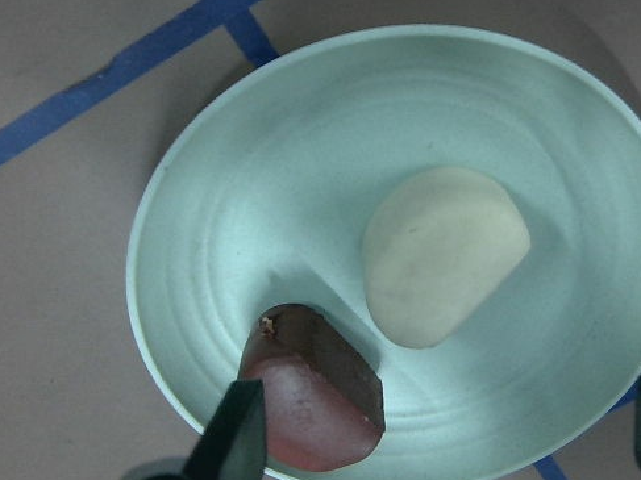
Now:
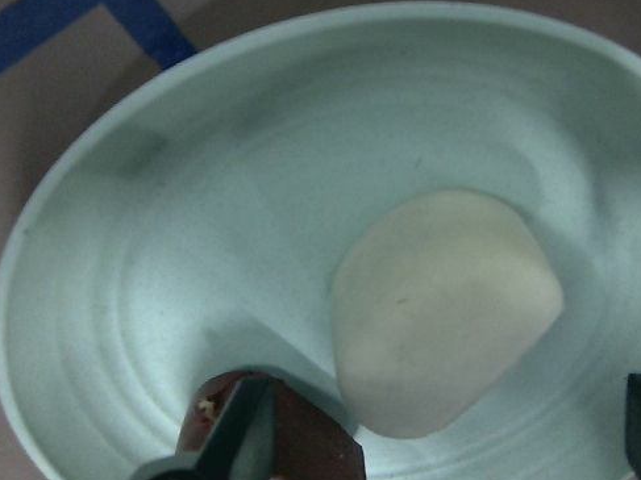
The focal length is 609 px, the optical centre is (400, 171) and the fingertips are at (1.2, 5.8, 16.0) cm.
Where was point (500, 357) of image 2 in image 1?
[483, 278]
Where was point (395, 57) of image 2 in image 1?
[416, 65]
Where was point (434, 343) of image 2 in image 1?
[435, 264]
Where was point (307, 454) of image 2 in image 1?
[339, 366]
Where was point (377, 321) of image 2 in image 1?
[394, 245]
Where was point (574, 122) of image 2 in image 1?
[543, 120]
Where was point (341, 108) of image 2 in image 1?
[377, 102]
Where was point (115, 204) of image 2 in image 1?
[216, 164]
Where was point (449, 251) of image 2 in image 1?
[448, 199]
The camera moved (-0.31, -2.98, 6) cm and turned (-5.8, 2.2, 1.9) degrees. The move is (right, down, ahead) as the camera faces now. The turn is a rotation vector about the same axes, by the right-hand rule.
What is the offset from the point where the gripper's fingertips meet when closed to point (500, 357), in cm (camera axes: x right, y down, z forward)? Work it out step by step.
Same point in image 1: (483, 278)
Lens distortion: small
Corrected for the turn = (483, 278) rotated by (5.8, -2.2, -1.9) degrees = (461, 213)
Shift in y = 213 - 357 = -144 px
Pixels from centre = 213 - 171 = 42 px
Depth = (focal length * move down - pixels from centre * move ahead) / shift = (609 * (-2.98) - 42 * 6) / (-144) = (-1814.82 - 252) / (-144) = -2066.82 / (-144) = 14.4 cm
Right of the camera = (x - centre x) * depth / focal length = (500 - 400) * 14.4 / 609 = 2.4 cm
Down from the camera = (y - centre y) * depth / focal length = (357 - 171) * 14.4 / 609 = 4.4 cm
Offset = (right, down, depth) - fingertips = (2.4, 4.4, 14.4) - (1.2, 5.8, 16.0) = (1.2, -1.4, -1.6) cm
Between the fingers? maybe
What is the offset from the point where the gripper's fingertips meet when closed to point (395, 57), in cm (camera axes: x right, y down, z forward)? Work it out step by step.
Same point in image 1: (416, 65)
Lens distortion: small
Corrected for the turn = (416, 65) rotated by (5.8, -2.2, -1.9) degrees = (388, 0)
Shift in y = 0 - 57 = -57 px
Pixels from centre = 0 - 171 = -171 px
Depth = (focal length * move down - pixels from centre * move ahead) / shift = (609 * (-2.98) - (-171) * 6) / (-57) = (-1814.82 - (-1026)) / (-57) = -788.82 / (-57) = 13.8 cm
Right of the camera = (x - centre x) * depth / focal length = (395 - 400) * 13.8 / 609 = -0.1 cm
Down from the camera = (y - centre y) * depth / focal length = (57 - 171) * 13.8 / 609 = -2.6 cm
Offset = (right, down, depth) - fingertips = (-0.1, -2.6, 13.8) - (1.2, 5.8, 16.0) = (-1.3, -8.4, -2.2) cm
Between the fingers? no
